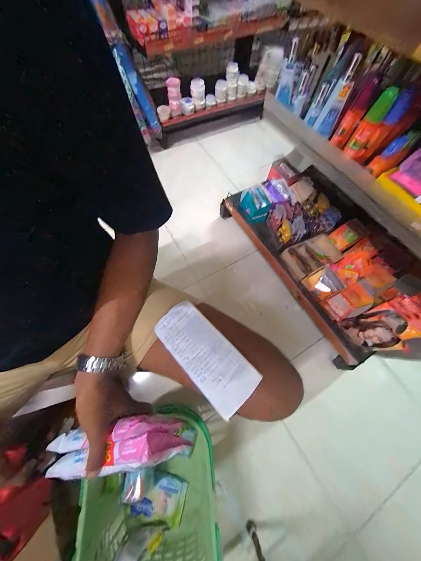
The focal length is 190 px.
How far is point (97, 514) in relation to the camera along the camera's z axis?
0.513 m

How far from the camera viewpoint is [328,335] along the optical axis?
0.733 metres

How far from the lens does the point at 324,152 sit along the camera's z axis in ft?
1.735

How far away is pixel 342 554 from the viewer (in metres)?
0.496

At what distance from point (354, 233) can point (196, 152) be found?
1168 mm

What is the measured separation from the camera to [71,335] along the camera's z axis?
35.3 centimetres

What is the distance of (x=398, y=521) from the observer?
0.494 m

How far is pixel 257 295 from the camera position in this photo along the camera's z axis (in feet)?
3.018

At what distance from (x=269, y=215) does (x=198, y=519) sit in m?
1.144

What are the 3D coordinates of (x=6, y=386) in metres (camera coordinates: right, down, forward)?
(-0.384, 0.200, 0.356)

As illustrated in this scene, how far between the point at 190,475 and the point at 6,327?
2.346ft

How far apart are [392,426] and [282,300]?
21.68 inches

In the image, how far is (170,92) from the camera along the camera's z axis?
43.49 inches

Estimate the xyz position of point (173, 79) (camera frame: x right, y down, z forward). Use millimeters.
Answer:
(-206, -1131, 1064)

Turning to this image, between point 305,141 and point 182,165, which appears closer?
point 305,141

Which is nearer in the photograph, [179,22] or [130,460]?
[130,460]

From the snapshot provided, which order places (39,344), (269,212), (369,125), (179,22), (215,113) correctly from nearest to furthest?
(39,344) → (369,125) → (269,212) → (179,22) → (215,113)

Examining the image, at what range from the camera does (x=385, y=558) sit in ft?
1.534

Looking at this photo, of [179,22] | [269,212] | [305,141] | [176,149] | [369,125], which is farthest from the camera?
[176,149]

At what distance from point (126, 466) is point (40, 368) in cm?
25.2

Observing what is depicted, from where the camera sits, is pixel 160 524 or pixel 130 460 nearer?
pixel 130 460

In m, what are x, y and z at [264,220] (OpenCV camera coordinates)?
(0.251, -0.278, 0.882)

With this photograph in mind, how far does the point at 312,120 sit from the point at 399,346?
714 millimetres
